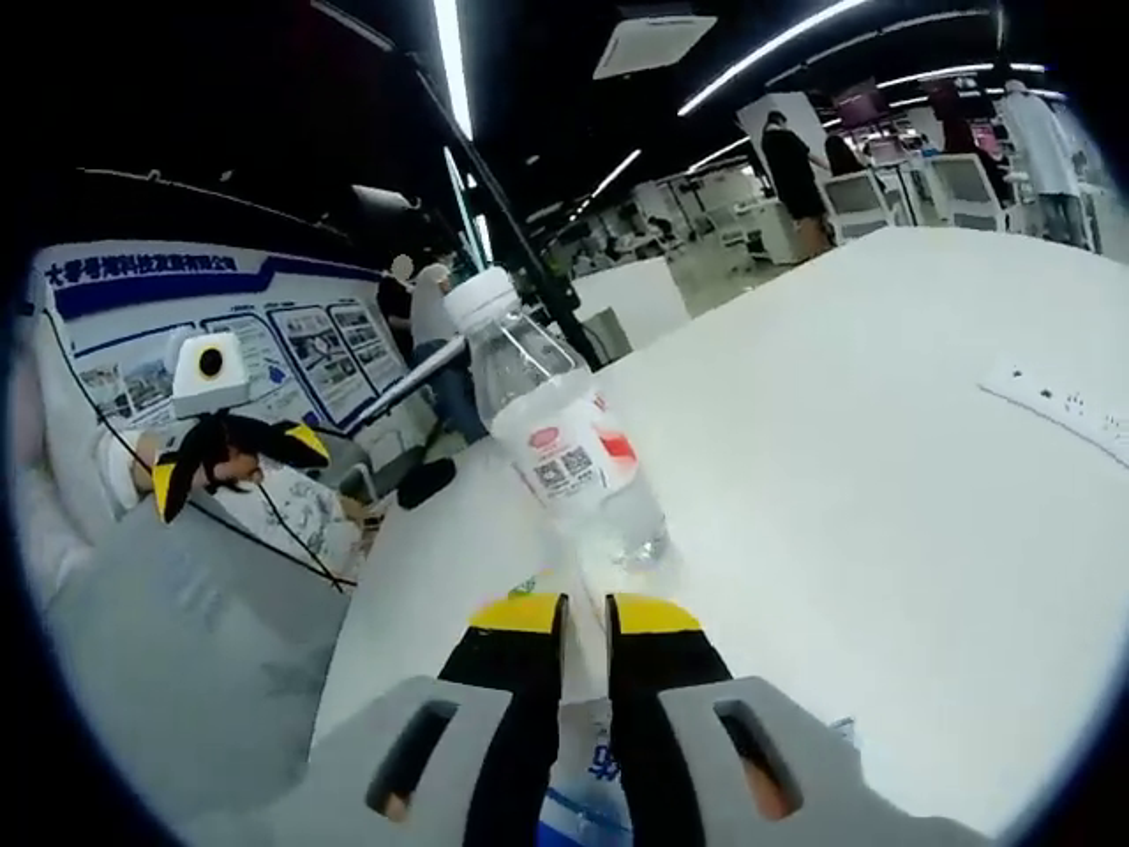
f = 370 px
(1) Width of the bottle please. A rough figure will do.
Solution: 5 cm.
(2) Where along the depth axis is the bottle, counting from the camera? A rough figure will do.
Solution: 15 cm.
